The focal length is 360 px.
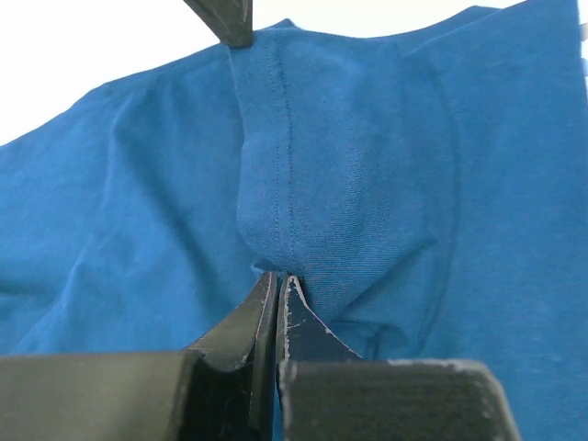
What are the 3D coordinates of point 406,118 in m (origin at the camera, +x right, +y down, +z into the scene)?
(0.059, -0.059, 0.199)

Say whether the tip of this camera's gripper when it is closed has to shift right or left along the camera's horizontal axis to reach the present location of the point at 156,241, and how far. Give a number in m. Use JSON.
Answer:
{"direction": "left", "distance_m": 0.080}

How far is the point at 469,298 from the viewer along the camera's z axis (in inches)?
6.91

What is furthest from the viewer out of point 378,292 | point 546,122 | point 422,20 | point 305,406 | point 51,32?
point 51,32

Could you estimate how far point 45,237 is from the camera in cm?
23.5

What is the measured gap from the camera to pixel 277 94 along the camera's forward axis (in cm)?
16.2

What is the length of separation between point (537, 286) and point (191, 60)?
26.1 cm

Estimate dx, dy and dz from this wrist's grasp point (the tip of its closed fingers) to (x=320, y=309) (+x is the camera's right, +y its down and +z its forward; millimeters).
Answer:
(17, 11, 2)

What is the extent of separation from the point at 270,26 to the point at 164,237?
0.169m

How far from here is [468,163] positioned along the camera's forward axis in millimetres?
196

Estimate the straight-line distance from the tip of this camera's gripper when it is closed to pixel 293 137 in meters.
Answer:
0.062

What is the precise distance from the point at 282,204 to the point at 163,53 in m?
0.205

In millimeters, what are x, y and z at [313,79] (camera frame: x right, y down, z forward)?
(6, -68, 168)

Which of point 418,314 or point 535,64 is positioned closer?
point 418,314

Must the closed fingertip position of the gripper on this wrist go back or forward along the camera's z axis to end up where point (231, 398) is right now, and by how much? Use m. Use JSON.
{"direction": "back", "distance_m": 0.101}

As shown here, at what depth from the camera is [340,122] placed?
0.529ft

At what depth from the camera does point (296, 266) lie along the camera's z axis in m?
0.140

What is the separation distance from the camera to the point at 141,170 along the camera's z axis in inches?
9.30

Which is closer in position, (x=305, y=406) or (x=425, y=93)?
(x=305, y=406)

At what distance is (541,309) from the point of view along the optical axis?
168 mm

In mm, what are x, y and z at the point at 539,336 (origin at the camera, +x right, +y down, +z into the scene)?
(111, 53, 164)

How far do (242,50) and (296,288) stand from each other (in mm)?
119

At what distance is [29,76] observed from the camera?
0.293 m

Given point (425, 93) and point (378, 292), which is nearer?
point (378, 292)

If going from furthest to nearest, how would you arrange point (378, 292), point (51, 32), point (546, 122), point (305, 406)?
point (51, 32), point (546, 122), point (378, 292), point (305, 406)

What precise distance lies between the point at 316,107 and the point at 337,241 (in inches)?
2.47

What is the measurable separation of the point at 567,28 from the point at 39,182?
1.157 ft
